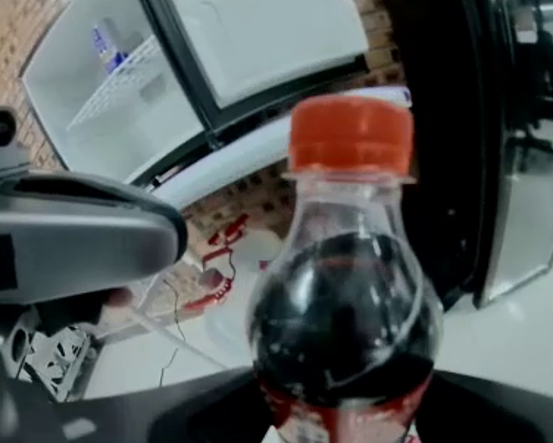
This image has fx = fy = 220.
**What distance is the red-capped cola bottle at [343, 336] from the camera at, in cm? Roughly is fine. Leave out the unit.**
5

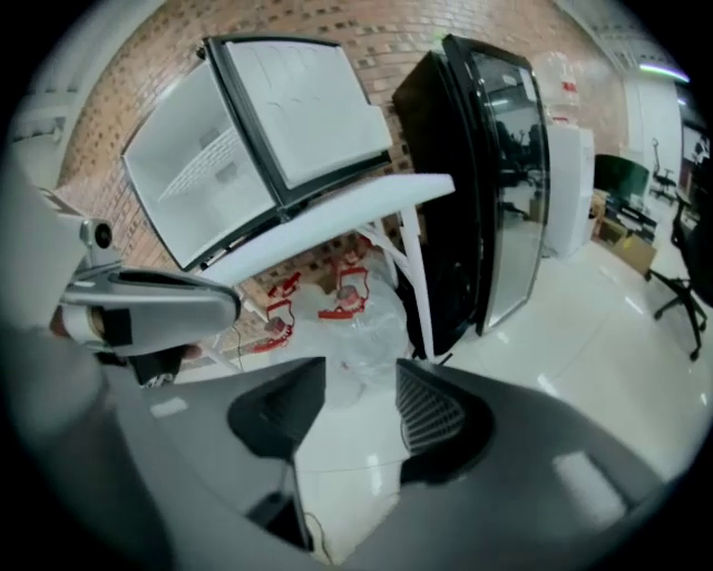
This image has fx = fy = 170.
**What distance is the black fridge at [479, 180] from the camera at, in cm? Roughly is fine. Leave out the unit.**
37

